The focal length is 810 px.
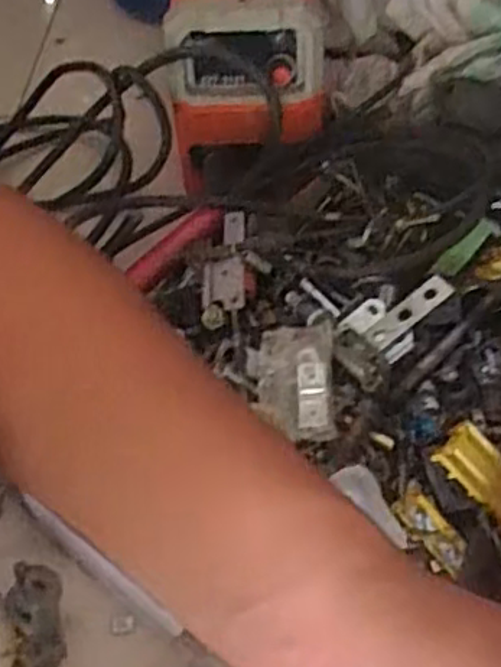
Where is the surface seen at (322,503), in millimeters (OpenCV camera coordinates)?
(20, 46, 222)

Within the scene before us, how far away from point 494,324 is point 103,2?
0.80 metres

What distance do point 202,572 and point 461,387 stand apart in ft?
1.25

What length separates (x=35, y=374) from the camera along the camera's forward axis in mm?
264

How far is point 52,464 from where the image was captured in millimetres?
267

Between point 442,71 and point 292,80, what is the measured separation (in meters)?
0.16

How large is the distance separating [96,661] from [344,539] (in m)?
0.44

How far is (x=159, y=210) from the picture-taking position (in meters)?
0.74

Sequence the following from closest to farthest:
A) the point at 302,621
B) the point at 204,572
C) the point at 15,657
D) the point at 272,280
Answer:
1. the point at 302,621
2. the point at 204,572
3. the point at 15,657
4. the point at 272,280

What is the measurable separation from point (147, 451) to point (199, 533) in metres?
0.03

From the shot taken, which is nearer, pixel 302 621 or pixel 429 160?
pixel 302 621

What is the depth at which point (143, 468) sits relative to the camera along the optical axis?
261 millimetres

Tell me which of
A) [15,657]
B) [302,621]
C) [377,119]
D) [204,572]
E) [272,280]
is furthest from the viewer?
[377,119]

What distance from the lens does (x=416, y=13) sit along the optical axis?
81.1cm

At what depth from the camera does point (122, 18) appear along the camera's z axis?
1076mm

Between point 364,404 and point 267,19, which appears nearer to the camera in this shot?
point 364,404

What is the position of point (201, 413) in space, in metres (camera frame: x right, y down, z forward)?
(-0.015, 0.025, 0.258)

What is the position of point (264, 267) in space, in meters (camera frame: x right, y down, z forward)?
(0.012, -0.053, 0.649)

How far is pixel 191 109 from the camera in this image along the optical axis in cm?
76.1

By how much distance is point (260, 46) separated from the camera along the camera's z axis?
71.4 centimetres

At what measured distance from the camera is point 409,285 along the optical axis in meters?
0.62

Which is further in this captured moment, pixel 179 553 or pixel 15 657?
pixel 15 657

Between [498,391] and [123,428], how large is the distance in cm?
38.8
